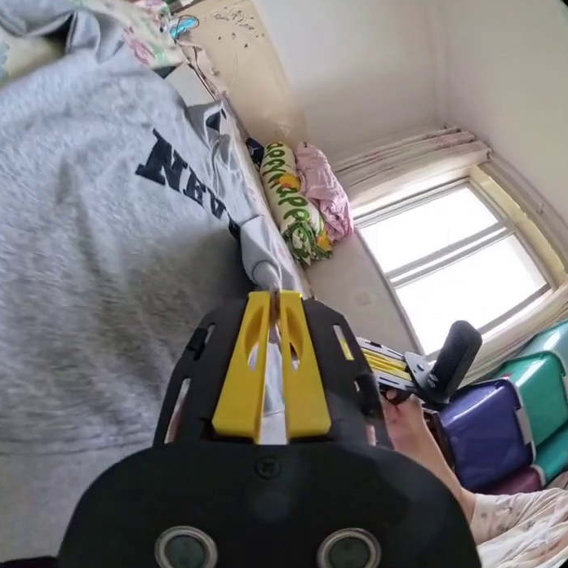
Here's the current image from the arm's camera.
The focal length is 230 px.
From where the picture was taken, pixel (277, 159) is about 180 centimetres away.
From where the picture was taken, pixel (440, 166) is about 191 centimetres away.
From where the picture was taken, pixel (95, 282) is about 13 centimetres away.
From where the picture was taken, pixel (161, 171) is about 28 centimetres away.
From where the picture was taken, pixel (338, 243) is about 198 centimetres away.
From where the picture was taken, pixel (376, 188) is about 205 centimetres away.
